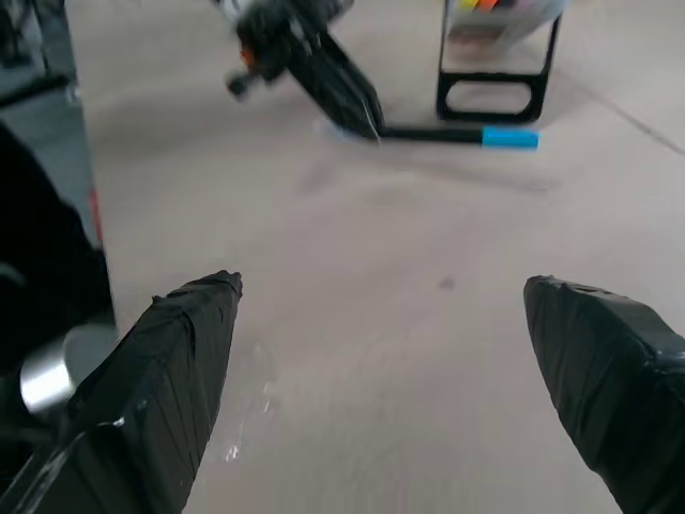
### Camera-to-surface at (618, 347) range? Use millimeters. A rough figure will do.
About 67 millimeters.

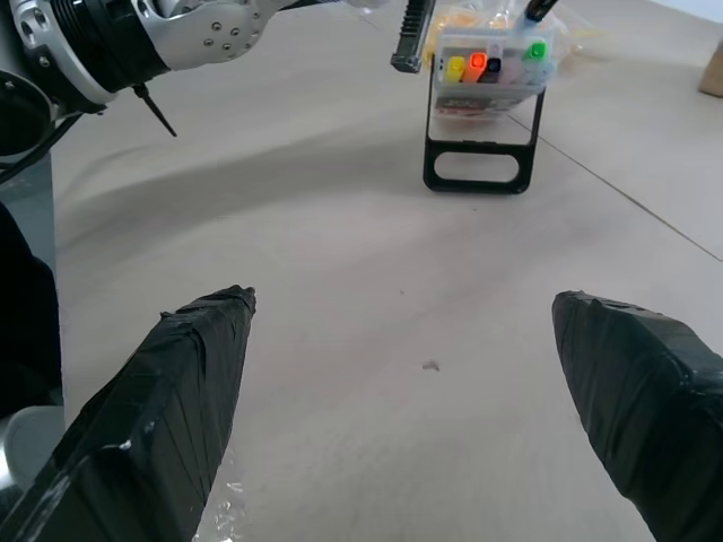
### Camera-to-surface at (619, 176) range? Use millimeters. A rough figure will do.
About 343 millimeters.

